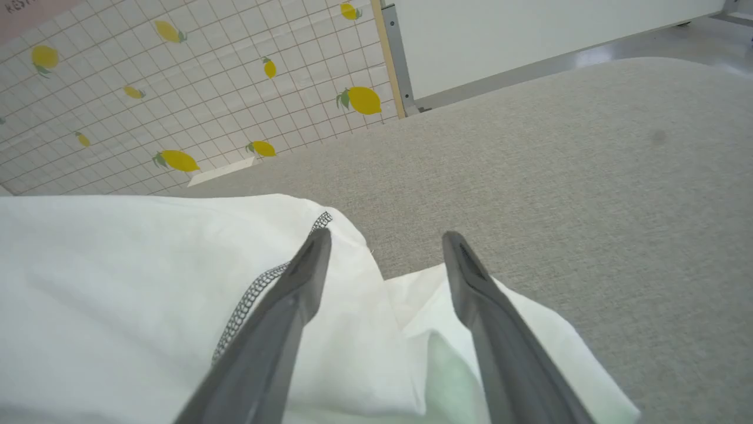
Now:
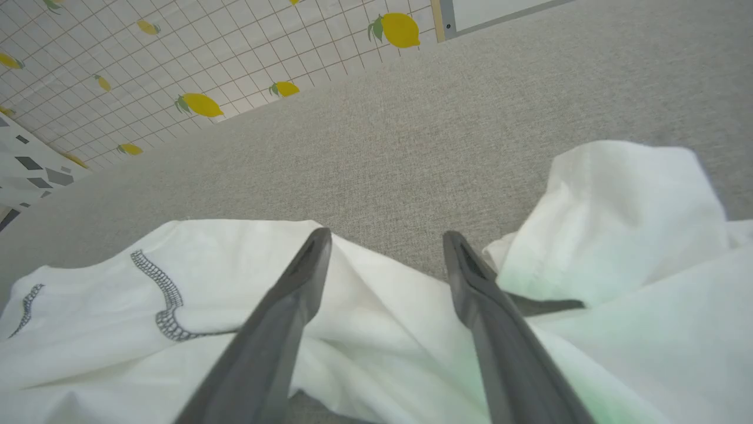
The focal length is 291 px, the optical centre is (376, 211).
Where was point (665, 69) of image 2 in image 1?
[528, 155]
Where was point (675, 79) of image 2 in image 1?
[533, 163]
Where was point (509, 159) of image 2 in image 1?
[419, 221]
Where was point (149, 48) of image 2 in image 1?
[132, 110]
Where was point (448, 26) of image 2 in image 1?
[406, 96]
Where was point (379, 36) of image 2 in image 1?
[346, 105]
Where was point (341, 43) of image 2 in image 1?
[313, 110]
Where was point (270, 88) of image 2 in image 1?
[247, 146]
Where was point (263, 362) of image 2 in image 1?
on the gripper
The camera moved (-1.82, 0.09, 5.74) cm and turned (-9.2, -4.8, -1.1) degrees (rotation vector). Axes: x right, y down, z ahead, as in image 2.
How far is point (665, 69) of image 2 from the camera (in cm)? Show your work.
Match in image 1: (528, 155)
Lens distortion: too large to triangulate
Depth by eye ≈ 15.3 cm
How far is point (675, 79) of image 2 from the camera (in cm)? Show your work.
Match in image 1: (533, 163)
Lens distortion: too large to triangulate
Depth by eye ≈ 14.6 cm
